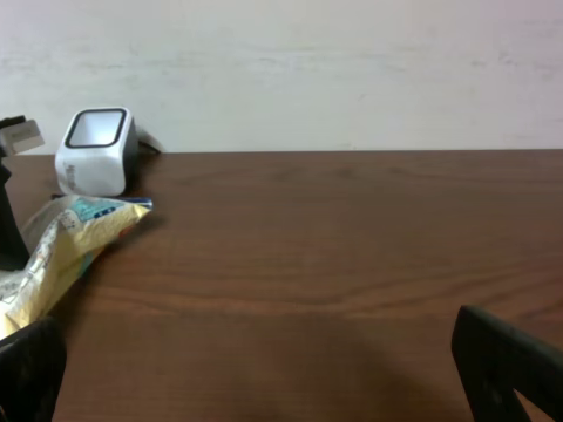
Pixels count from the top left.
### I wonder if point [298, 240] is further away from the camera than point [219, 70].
no

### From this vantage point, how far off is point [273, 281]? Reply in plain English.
Its depth is about 35.2cm.

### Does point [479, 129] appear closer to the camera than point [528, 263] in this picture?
no

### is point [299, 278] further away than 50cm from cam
no

